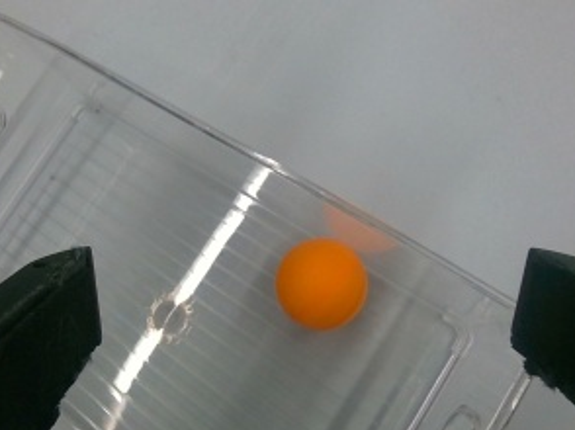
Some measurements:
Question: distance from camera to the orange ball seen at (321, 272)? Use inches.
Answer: 7.0

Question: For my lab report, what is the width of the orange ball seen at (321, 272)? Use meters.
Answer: 0.039

